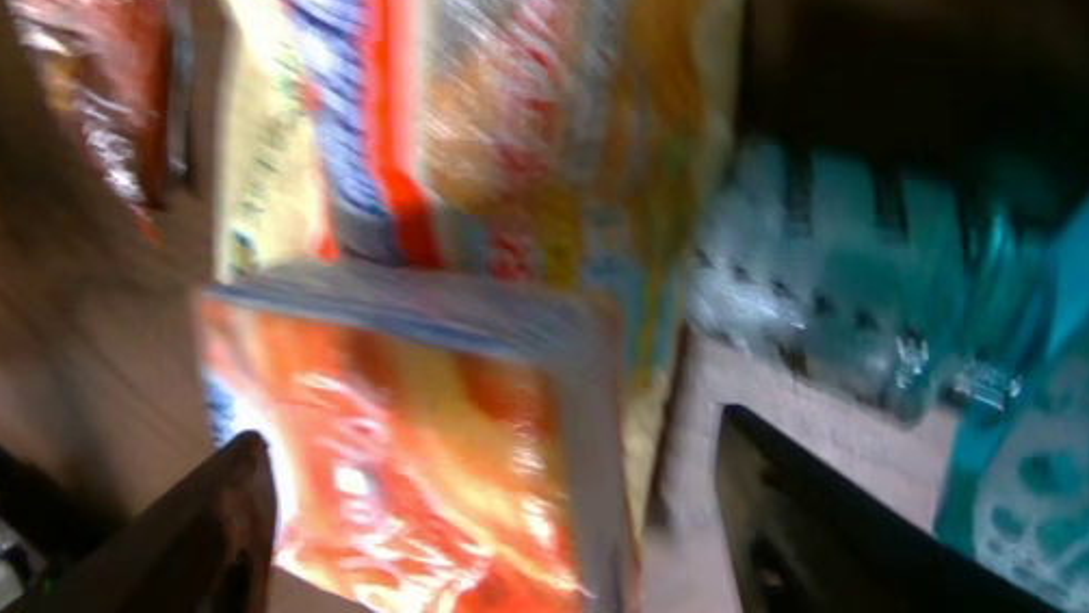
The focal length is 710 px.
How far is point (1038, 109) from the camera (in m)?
0.10
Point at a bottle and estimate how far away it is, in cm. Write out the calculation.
Pixel: (864, 280)
Edges: (820, 385), (915, 173)
Size in pixels = √((915 - 820)² + (385 - 173)²) = 232 px
Real size ≈ 3.0 cm
Depth = focal length × real size / size in pixels = 710 × 3.0 / 232 = 9.2 cm
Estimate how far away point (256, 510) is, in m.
0.09
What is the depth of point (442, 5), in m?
0.09
